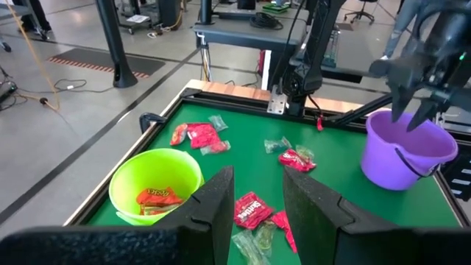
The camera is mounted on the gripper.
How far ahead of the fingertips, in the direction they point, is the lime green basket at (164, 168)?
In the pointing direction, the distance still to close between the jaws and the lime green basket at (164, 168) is 31.9cm.
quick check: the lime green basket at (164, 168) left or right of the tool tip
The lime green basket at (164, 168) lies to the gripper's left.
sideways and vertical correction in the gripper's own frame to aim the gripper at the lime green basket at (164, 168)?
Aligning the claw with the lime green basket at (164, 168) in the gripper frame takes 15.4cm to the left and 16.5cm down.
